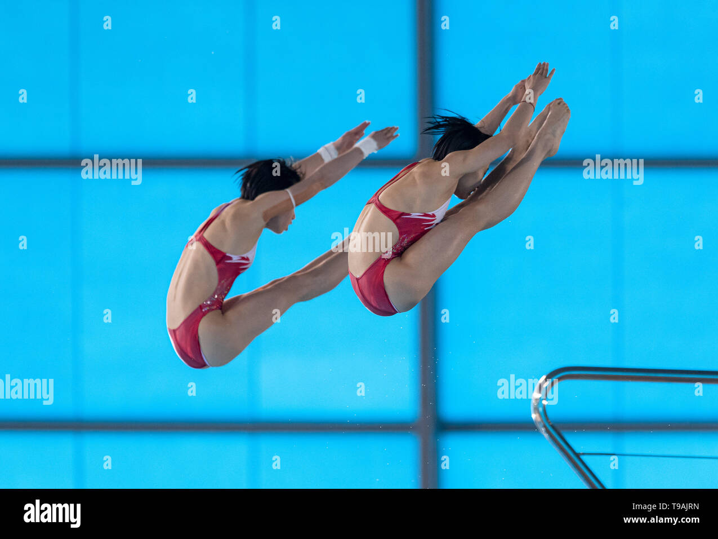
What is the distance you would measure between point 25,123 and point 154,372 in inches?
68.2

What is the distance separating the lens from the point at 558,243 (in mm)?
7783

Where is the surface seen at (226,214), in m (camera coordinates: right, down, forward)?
(-0.61, -0.25, 5.79)

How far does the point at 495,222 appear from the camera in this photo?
5889 millimetres

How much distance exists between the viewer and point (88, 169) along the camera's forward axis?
25.7ft

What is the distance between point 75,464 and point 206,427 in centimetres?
88

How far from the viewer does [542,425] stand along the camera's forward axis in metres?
4.36

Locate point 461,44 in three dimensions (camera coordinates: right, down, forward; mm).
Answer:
(626, -1374, 7729)

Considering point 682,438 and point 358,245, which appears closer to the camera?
point 358,245

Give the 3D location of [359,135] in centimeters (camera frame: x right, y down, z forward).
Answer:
(0, -71, 672)

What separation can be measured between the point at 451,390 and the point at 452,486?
24.0 inches

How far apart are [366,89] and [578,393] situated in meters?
2.29

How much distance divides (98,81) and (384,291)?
9.60 feet

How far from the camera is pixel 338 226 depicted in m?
7.84

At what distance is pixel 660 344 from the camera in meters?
7.81

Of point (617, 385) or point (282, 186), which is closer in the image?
point (282, 186)

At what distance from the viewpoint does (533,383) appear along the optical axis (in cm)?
779

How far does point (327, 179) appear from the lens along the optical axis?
238 inches

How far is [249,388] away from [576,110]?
2652 millimetres

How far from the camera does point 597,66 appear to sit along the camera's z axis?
7.70 meters

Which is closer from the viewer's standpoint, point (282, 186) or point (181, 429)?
point (282, 186)
